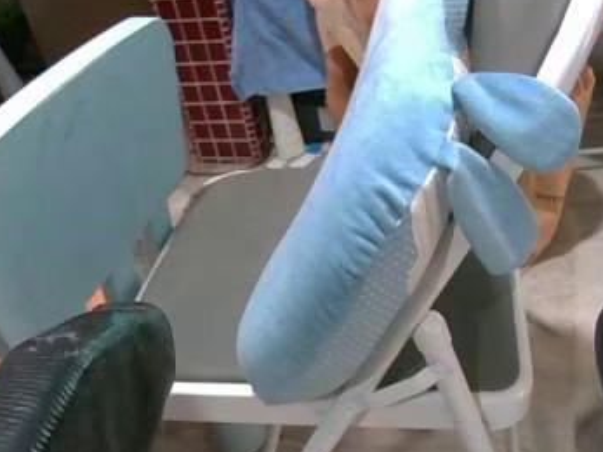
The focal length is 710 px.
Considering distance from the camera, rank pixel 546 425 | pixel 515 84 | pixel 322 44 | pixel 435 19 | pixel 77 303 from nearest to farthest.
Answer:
pixel 515 84 → pixel 435 19 → pixel 77 303 → pixel 546 425 → pixel 322 44

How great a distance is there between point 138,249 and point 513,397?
0.414 metres

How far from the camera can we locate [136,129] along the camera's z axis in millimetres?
733

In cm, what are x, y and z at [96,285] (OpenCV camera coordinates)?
(-19.3, 5.8, 68.3)

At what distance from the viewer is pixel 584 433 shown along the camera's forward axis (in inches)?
38.41

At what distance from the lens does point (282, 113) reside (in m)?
1.701

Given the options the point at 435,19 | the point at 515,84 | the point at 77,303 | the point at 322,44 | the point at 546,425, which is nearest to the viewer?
the point at 515,84

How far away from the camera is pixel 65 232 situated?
0.621 m

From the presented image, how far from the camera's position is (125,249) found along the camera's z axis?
0.733m

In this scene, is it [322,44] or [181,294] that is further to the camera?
[322,44]

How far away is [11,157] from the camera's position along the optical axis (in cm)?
55.3

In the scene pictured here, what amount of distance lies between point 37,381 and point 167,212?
0.764m

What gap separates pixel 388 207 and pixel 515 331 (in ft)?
0.923

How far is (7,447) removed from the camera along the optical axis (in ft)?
0.204

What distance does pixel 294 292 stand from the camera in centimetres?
46.1

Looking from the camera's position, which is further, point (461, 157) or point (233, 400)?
point (233, 400)

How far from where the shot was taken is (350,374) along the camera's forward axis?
494 millimetres

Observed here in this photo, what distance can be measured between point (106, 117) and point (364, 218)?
1.162 ft

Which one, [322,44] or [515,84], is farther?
[322,44]

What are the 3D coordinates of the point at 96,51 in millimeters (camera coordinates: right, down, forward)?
(-182, -154, 665)

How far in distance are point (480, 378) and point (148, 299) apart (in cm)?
34.1

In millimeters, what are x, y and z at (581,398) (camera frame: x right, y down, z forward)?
(421, 260, 1027)

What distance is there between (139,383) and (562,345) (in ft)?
3.750
